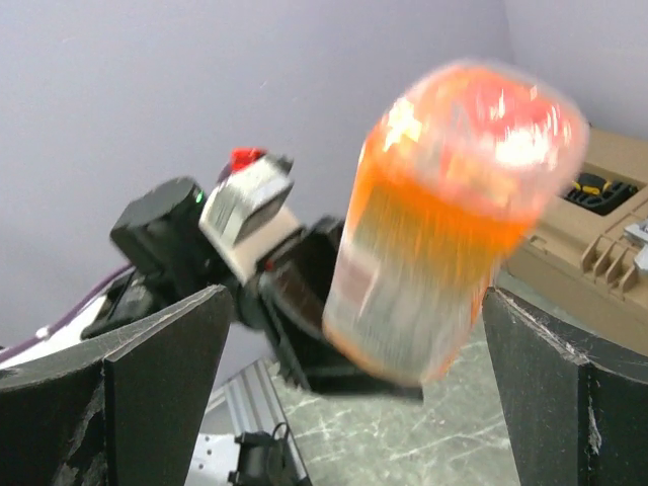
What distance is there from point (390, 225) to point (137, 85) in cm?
59.3

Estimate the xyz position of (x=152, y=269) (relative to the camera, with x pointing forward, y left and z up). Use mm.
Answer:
(344, 127, -20)

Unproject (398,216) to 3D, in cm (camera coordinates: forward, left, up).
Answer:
(15.3, -2.6, 0.9)

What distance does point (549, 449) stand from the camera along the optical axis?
0.291ft

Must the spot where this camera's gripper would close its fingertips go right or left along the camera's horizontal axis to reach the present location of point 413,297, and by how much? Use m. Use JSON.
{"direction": "right", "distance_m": 0.025}

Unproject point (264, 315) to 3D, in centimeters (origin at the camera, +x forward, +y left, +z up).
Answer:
(29.3, 3.8, -4.7)

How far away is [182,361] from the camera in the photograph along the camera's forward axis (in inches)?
4.67

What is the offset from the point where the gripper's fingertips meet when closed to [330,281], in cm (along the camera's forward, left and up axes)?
(15.9, 0.6, -0.9)

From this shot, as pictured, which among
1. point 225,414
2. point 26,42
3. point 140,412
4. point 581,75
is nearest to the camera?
point 140,412

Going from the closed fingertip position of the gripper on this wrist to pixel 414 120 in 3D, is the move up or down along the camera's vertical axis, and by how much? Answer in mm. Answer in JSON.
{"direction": "up", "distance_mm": 61}

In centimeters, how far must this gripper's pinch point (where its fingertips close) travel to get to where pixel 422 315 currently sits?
4.2

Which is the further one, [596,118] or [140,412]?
[596,118]

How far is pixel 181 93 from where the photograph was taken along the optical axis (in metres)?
0.66

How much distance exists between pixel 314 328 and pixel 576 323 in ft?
1.80

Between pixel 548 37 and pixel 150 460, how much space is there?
2.733ft

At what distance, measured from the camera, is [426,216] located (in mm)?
148

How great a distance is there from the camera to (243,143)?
0.71 m

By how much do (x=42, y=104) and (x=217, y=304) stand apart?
24.11 inches

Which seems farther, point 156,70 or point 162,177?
point 162,177

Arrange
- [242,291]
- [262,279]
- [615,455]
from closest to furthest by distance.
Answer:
[615,455]
[262,279]
[242,291]

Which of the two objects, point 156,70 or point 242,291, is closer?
point 242,291

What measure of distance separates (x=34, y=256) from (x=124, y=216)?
1.506 feet

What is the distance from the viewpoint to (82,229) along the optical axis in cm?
69.8

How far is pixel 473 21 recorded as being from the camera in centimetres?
74.5

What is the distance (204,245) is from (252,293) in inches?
2.58

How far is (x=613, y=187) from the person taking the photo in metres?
0.53

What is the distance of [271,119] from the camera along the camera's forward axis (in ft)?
2.33
